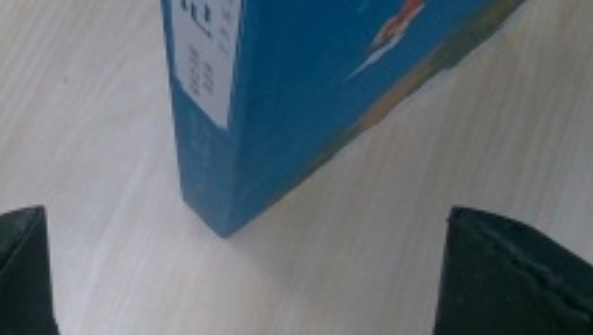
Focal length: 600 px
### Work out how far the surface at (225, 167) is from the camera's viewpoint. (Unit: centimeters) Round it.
Its depth is about 17cm.

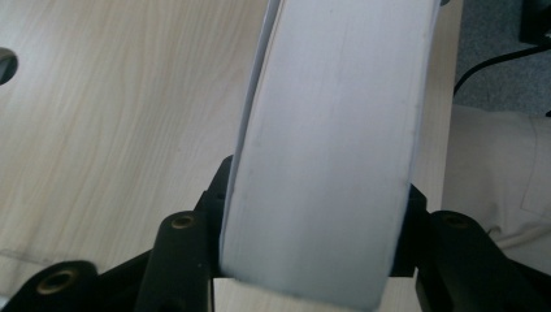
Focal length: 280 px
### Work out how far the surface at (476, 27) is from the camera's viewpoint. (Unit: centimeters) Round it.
Its depth is about 112cm.

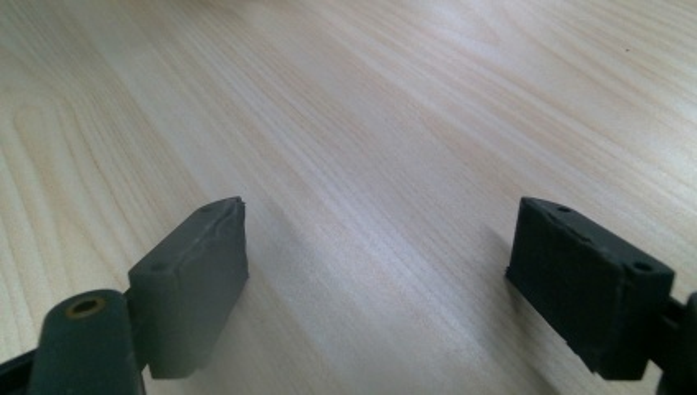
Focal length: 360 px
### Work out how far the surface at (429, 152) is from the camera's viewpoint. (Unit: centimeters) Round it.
Its depth is about 12cm.

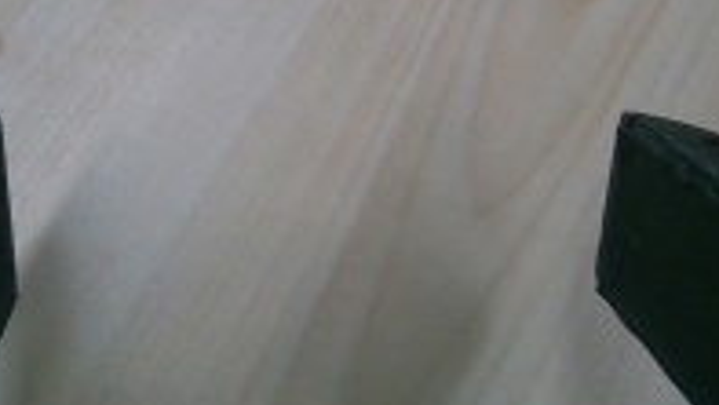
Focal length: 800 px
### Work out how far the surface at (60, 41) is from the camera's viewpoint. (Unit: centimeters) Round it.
Its depth is about 12cm.

